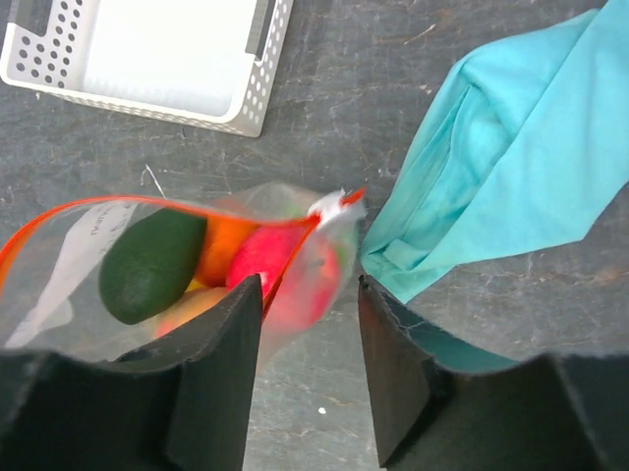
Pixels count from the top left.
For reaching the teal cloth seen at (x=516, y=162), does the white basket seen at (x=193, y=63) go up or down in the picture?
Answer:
down
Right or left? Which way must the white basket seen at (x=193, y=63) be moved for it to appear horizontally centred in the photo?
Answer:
right
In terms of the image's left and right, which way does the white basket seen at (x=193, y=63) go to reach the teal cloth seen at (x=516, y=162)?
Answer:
right
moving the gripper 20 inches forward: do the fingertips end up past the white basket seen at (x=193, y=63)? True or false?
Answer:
true
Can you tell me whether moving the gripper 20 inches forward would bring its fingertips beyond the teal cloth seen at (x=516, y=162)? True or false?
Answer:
true
